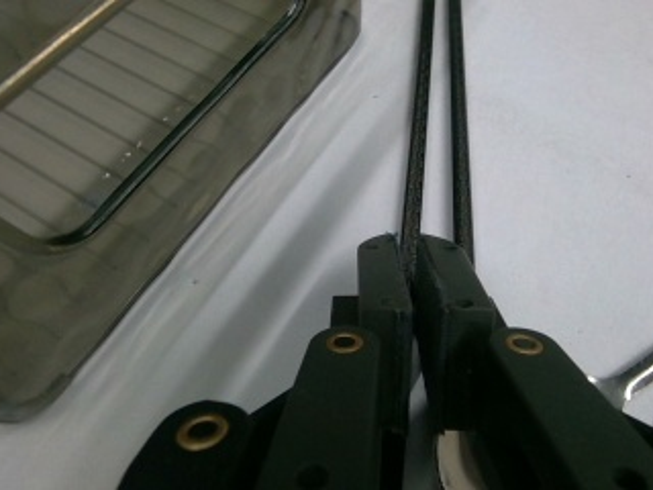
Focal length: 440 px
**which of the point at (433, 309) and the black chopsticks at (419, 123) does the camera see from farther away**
black chopsticks at (419, 123)

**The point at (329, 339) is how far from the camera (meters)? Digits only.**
0.072

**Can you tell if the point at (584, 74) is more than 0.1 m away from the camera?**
Yes.

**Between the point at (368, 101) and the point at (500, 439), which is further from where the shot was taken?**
point at (368, 101)

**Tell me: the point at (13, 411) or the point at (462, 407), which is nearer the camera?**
point at (462, 407)

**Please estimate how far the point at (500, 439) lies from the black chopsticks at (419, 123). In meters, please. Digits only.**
0.098

